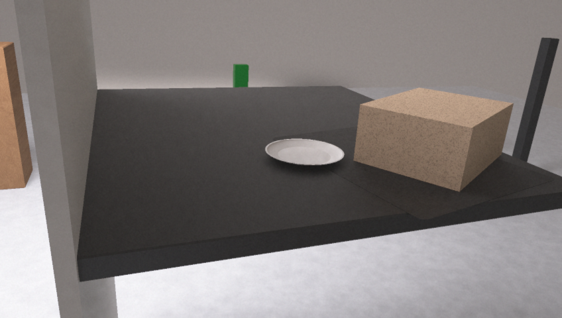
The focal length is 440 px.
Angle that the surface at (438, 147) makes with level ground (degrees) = 90
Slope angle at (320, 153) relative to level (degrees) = 1
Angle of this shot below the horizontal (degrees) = 20
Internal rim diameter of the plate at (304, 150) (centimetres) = 12.8
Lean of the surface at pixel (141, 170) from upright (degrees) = 90
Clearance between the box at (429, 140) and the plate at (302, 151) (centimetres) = 1.7
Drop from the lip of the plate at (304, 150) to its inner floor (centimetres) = 0.8
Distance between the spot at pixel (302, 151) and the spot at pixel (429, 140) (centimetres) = 21.7
